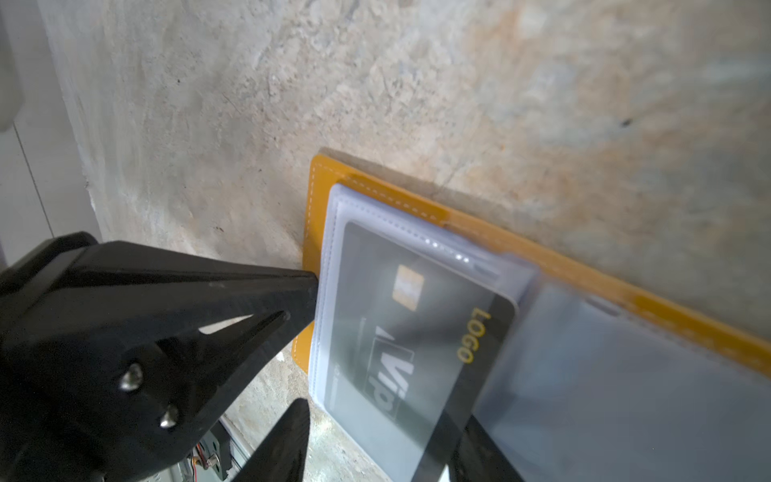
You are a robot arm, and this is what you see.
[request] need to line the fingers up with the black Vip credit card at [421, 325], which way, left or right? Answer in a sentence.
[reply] Horizontally, the black Vip credit card at [421, 325] is offset from the gripper to the right.
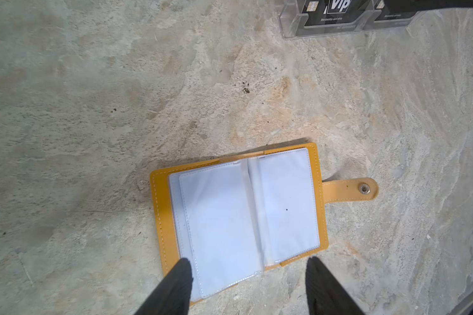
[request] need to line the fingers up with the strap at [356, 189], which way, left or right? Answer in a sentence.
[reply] Horizontally, the strap at [356, 189] is offset from the gripper to the right.
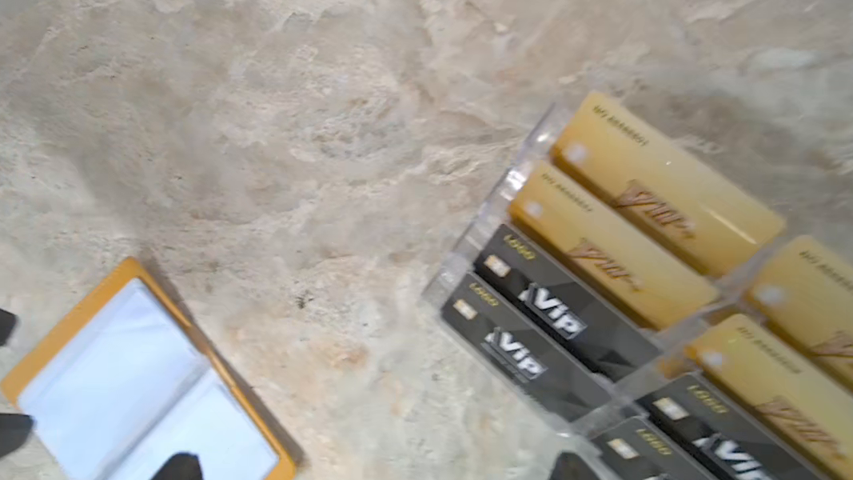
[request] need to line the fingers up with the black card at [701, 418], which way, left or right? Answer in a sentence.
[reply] Horizontally, the black card at [701, 418] is offset from the gripper to the right.
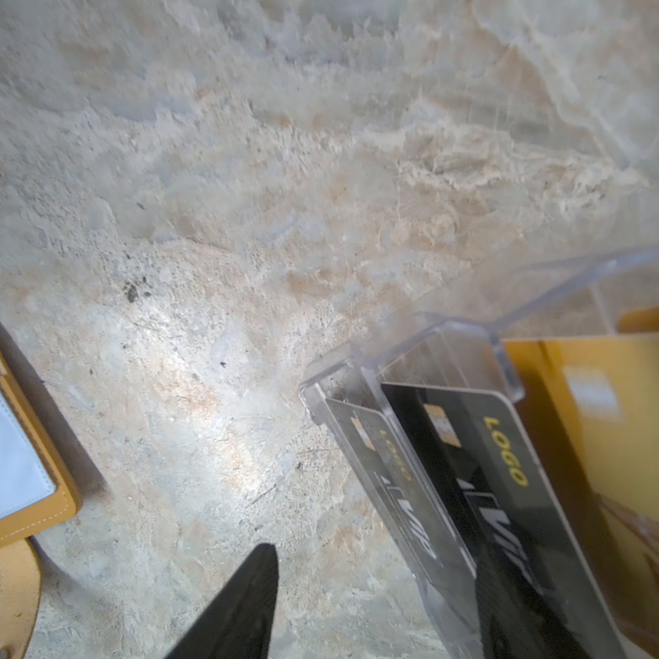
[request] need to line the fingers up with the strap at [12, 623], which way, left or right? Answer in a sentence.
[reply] Horizontally, the strap at [12, 623] is offset from the gripper to the left.
